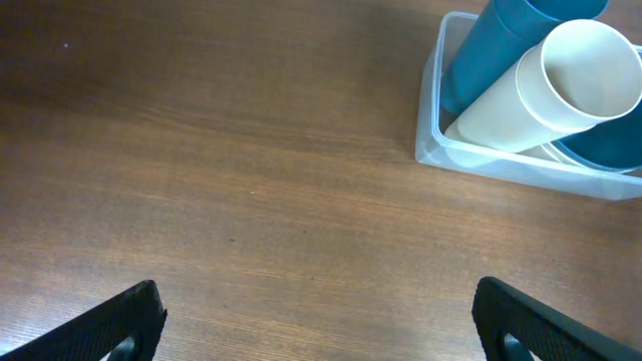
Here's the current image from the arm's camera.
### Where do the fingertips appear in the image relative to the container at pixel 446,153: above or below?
below

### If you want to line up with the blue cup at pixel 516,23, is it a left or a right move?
right

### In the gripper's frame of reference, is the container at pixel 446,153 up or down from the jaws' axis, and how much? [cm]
7.1 centimeters down

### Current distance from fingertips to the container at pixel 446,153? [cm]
33.9 centimeters

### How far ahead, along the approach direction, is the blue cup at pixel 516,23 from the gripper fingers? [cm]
26.5 centimeters

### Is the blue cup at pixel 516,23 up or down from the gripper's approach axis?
up

